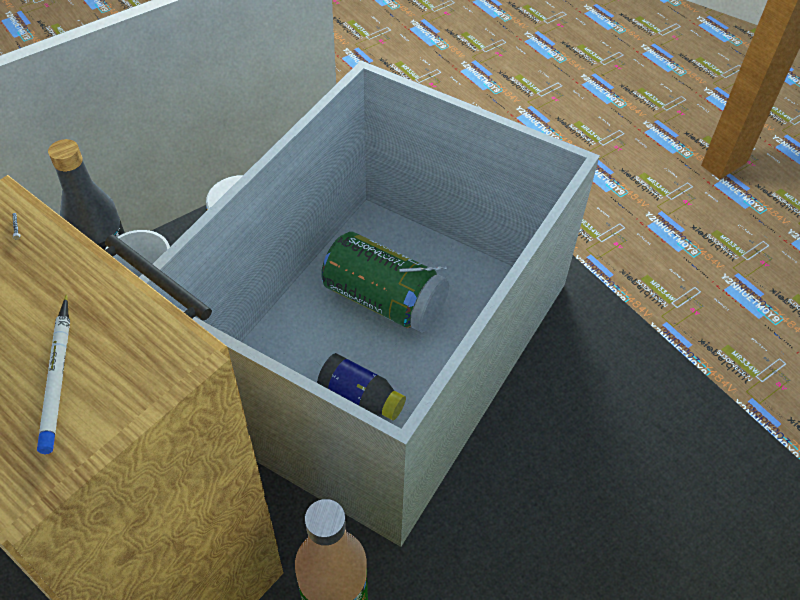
Q1. Need to know the nearer one: the pen at column 54, row 381 or the spot at column 456, row 345. Reply in plain English.
A1. Pretty sure it's the pen at column 54, row 381.

Q2. How far apart, point to point, are the spot at column 471, row 358 and the jar at column 384, row 282 (cm)? Roughly is fine. Reply in plain English.
A2. Somewhere around 24 cm.

Q3. Between the spot at column 504, row 498 and the pen at column 54, row 381, how far is it (cm)? Roughly is fine. Reply in plain English.
A3. Roughly 52 cm.

Q4. Which is farther away in this picture, the spot at column 584, row 227 or the bottle at column 361, row 386? Reply in plain English.
A4. The spot at column 584, row 227 is further.

Q5. which one is more distant the jar at column 384, row 282 or the spot at column 152, row 151
Reply in plain English.
A5. The spot at column 152, row 151 sits farther back.

Q6. what's the real distance the bottle at column 361, row 386 to the spot at column 152, row 151
Measure in cm. Roughly is fine. Reply in plain English.
A6. Roughly 62 cm.

Q7. i need the depth for the spot at column 504, row 498
Measure in cm. Roughly is fine. Reply in plain English.
A7. Close to 91 cm.

Q8. how far is it the spot at column 39, row 469 to the spot at column 584, row 227
Measure in cm. Roughly is fine. Reply in plain English.
A8. 185 cm or so.

